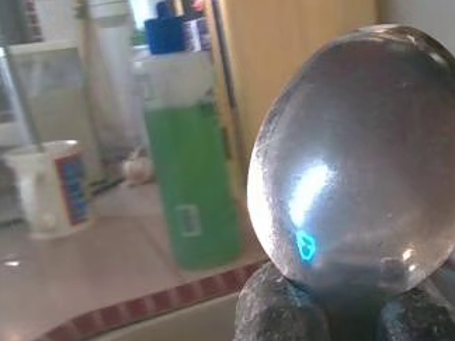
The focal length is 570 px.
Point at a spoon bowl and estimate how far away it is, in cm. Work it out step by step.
Position in the image: (367, 159)
Endpoints: (363, 288), (373, 27)
Apparent size = sqrt((373 - 363)^2 + (288 - 27)^2) = 261 px
Real size ≈ 3.8 cm
Depth = focal length * real size / apparent size = 570 * 3.8 / 261 = 8.3 cm
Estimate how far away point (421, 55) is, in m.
0.082
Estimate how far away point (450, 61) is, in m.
0.084
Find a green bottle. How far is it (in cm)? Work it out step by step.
Position in the image: (190, 156)
Endpoints: (148, 144), (221, 130)
Apparent size = sqrt((221 - 148)^2 + (144 - 130)^2) = 74 px
Real size ≈ 5.8 cm
Depth = focal length * real size / apparent size = 570 * 5.8 / 74 = 44.7 cm
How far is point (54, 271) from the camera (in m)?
0.485
